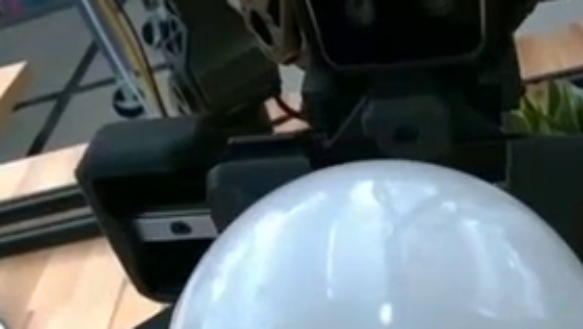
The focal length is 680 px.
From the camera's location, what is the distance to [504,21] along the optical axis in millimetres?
171

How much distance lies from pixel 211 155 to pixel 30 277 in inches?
20.55

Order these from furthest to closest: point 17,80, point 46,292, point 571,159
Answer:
point 17,80 → point 46,292 → point 571,159

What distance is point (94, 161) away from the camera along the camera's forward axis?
0.611ft

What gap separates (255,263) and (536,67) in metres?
0.63

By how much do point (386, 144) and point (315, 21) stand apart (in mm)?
36

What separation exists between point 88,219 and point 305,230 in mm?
611

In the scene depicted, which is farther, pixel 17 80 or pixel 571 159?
pixel 17 80

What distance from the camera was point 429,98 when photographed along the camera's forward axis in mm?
175

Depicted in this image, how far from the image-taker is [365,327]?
7.5 centimetres

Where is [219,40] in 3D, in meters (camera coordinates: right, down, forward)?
(-0.054, -0.093, 0.521)

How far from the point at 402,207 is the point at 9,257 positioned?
67.1 centimetres

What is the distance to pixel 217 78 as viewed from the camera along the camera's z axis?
1.735 ft

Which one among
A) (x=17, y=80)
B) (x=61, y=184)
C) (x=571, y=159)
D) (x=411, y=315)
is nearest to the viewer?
(x=411, y=315)

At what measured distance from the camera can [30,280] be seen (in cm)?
63.8

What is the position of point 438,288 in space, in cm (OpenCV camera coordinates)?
(1.7, 1.4, 7.6)

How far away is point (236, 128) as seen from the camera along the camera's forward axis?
57.1cm

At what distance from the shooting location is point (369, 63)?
0.17 m

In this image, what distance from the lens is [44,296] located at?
2.003 feet

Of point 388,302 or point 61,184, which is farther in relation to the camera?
point 61,184

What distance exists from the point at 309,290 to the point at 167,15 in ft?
1.53

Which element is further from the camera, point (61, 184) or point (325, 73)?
point (61, 184)

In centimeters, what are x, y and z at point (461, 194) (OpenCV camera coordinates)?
(2.2, 0.4, 8.6)
